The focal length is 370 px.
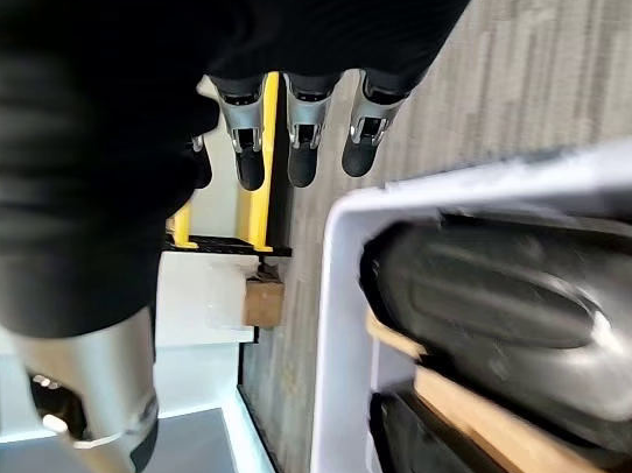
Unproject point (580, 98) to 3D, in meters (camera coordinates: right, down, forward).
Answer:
(0.376, -0.197, 0.561)

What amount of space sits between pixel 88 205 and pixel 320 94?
0.103m

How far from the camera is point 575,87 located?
0.565 m

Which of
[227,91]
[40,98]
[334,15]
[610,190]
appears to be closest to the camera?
[40,98]

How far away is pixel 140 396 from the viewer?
0.071m

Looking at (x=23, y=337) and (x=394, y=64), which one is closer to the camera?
(x=23, y=337)

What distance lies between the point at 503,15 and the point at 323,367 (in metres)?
0.645

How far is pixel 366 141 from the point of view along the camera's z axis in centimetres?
15.6

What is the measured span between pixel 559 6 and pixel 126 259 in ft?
2.406

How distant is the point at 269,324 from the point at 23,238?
147.2 cm

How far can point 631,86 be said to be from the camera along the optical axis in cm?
51.0

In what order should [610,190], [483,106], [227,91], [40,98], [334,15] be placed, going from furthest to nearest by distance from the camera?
[483,106] → [610,190] → [227,91] → [334,15] → [40,98]

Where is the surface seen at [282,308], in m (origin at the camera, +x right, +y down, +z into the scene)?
(-0.132, 0.284, 1.440)

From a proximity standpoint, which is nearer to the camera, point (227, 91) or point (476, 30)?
point (227, 91)

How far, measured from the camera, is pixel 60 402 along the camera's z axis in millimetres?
62

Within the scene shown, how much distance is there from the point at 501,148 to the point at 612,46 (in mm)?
189

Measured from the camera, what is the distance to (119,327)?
0.204 ft

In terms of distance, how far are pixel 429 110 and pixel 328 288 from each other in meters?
0.492

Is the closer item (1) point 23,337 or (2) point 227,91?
(1) point 23,337

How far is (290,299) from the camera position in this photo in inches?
54.07

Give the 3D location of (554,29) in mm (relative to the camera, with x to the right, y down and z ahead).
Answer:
(354, -309, 585)

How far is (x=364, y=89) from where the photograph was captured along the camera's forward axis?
0.130 metres

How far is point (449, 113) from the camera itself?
0.750 m
